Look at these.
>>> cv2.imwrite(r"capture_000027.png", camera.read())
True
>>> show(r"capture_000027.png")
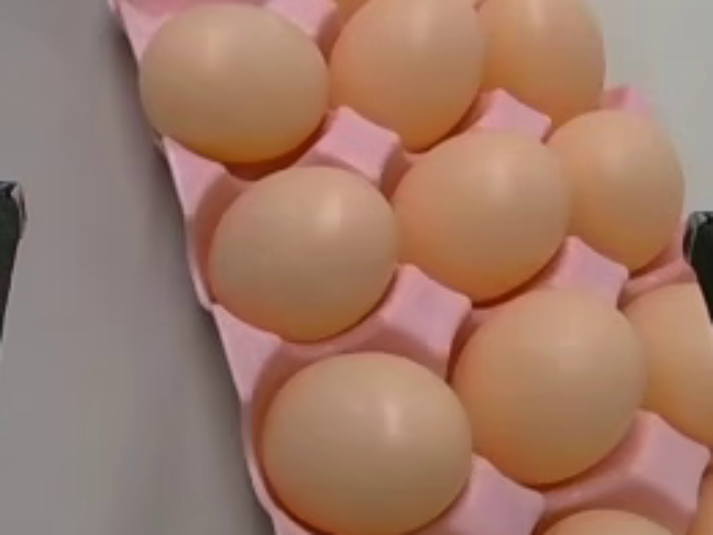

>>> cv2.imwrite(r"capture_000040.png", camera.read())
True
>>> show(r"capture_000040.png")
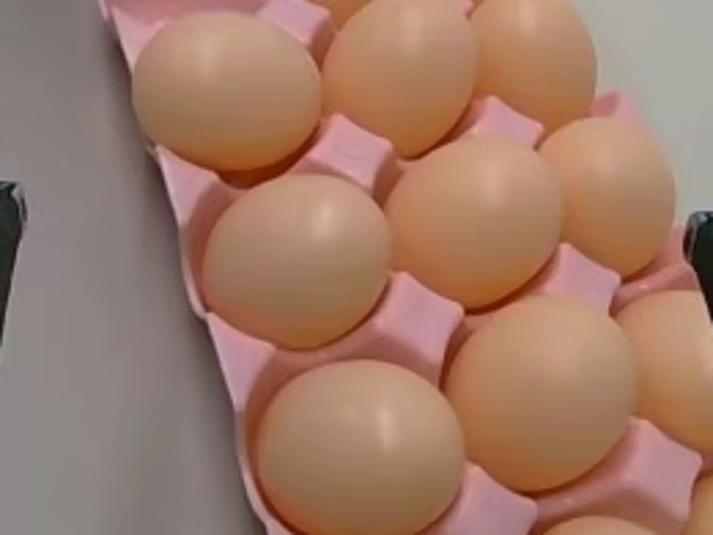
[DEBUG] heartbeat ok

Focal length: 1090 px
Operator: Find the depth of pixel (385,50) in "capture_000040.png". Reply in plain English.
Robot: I'd estimate 10.5 inches.
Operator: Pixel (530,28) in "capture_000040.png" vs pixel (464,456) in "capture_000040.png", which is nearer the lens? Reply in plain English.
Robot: Should be pixel (464,456) in "capture_000040.png".
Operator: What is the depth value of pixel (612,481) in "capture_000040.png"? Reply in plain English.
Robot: Somewhere near 9.2 inches.
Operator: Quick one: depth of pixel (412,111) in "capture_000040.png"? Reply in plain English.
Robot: Estimated at 10.5 inches.
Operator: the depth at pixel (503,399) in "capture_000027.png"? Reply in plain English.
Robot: Roughly 8.9 inches.
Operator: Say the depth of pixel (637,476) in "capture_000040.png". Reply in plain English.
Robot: Depth: 9.2 inches.
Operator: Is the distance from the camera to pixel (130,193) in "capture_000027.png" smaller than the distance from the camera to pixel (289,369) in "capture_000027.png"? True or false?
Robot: False.
